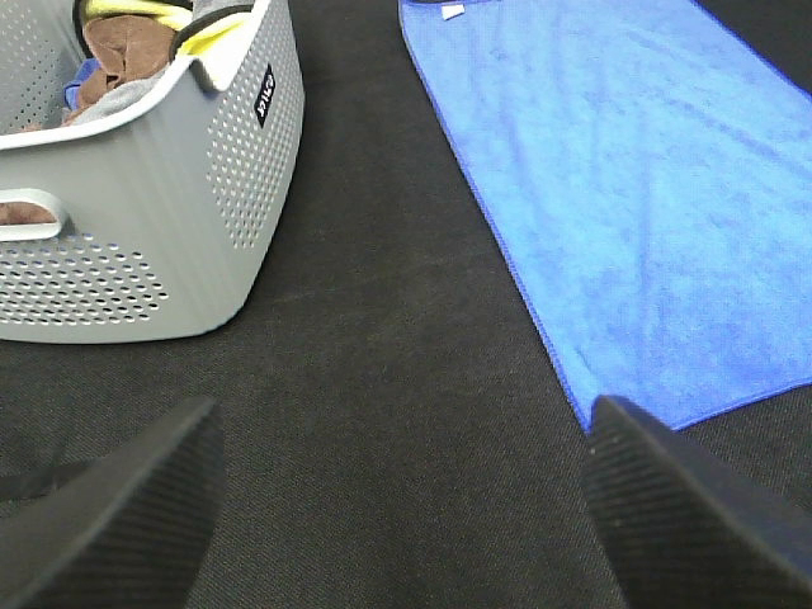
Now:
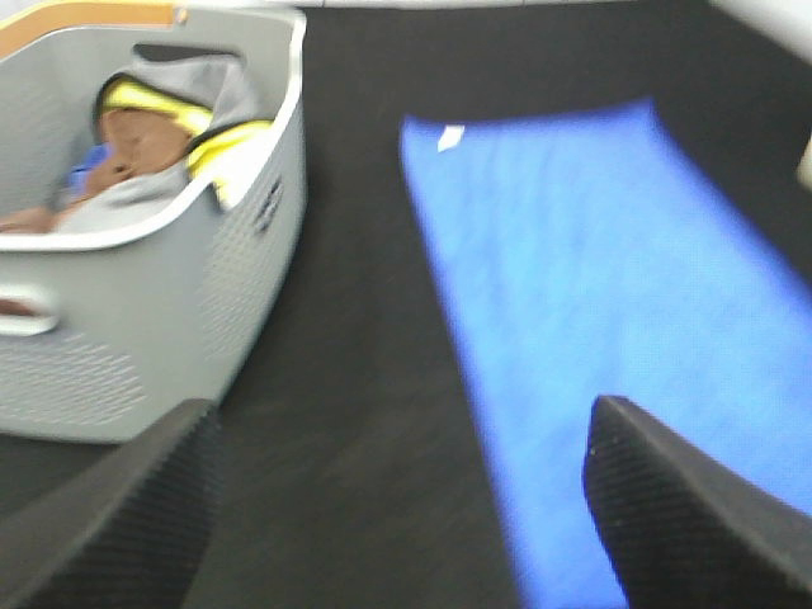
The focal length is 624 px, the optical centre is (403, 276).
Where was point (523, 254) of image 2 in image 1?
[541, 115]
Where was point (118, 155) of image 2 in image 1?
[107, 65]
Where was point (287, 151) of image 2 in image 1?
[274, 34]
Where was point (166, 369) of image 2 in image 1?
[188, 263]
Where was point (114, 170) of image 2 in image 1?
[106, 79]
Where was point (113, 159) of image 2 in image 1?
[103, 68]
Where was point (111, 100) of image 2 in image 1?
[89, 8]
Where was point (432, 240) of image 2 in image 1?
[443, 114]
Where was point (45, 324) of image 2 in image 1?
[52, 229]
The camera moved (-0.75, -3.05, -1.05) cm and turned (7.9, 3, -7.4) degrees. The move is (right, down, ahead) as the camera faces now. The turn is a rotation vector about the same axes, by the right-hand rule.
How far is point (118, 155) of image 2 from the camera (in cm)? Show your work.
Same point in image 1: (107, 65)
Lens distortion: small
Without the rotation = (107, 65) rotated by (-7.9, -3, 7.4) degrees = (103, 116)
Shift in y = 116 - 155 = -39 px
Pixels from centre = 116 - 276 = -160 px
Depth = (focal length × move down - pixels from centre × move ahead) / shift = (624 × (-3.05) - (-160) × (-1.05)) / (-39) = (-1903.2 - 168) / (-39) = -2071.2 / (-39) = 53.1 cm
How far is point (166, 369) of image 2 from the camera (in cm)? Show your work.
Same point in image 1: (188, 263)
Lens distortion: small
Without the rotation = (188, 263) rotated by (-7.9, -3, 7.4) degrees = (148, 319)
Shift in y = 319 - 369 = -50 px
Pixels from centre = 319 - 276 = 43 px
Depth = (focal length × move down - pixels from centre × move ahead) / shift = (624 × (-3.05) - 43 × (-1.05)) / (-50) = (-1903.2 - (-45.15)) / (-50) = -1858.05 / (-50) = 37.2 cm
